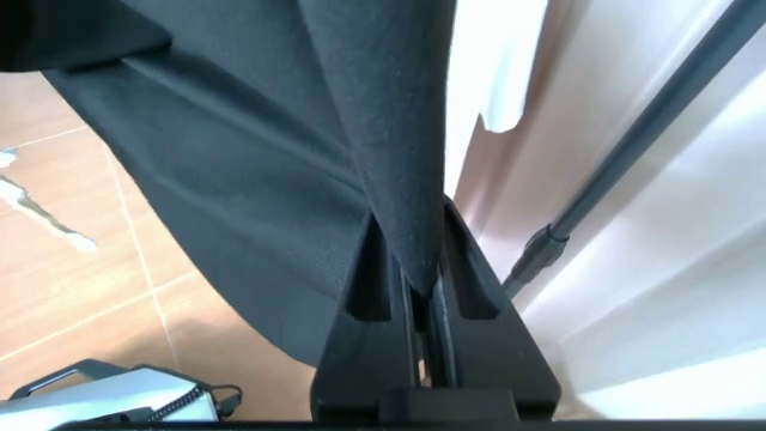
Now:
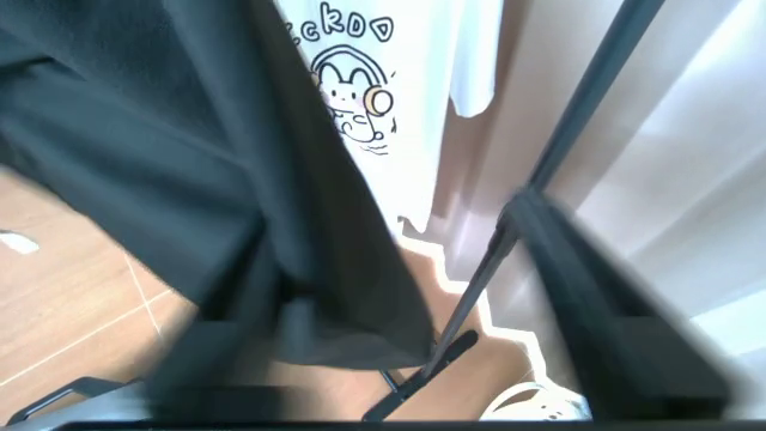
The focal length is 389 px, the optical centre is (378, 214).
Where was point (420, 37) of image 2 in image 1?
[458, 58]
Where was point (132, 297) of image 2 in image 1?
[139, 283]
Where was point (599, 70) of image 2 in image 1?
[650, 116]
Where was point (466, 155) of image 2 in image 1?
[486, 174]
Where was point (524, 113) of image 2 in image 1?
[550, 139]
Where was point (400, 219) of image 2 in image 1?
hidden
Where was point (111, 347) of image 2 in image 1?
[116, 331]
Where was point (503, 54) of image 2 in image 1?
[535, 81]
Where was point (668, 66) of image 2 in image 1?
[701, 110]
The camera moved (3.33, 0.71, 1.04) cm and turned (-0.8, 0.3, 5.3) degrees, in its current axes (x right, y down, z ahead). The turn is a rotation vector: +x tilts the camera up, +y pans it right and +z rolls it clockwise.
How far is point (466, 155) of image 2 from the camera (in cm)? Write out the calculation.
Same point in image 1: (486, 174)
Lens distortion: small
With the camera's turn undone = (486, 174) rotated by (0.8, -0.3, -5.3) degrees = (480, 159)
Disparity in x = 480 - 466 = 14 px
Pixels from centre = 480 - 378 = 102 px
Depth = (focal length * move right - pixels from centre * move ahead) / disparity = (389 * 3.33 - 102 * 1.04) / 14 = (1295.37 - 106.08) / 14 = 1189.29 / 14 = 84.9 cm
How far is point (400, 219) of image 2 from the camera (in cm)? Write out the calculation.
Same point in image 1: hidden, so can't triangulate
Estimated depth ≈ 95.7 cm
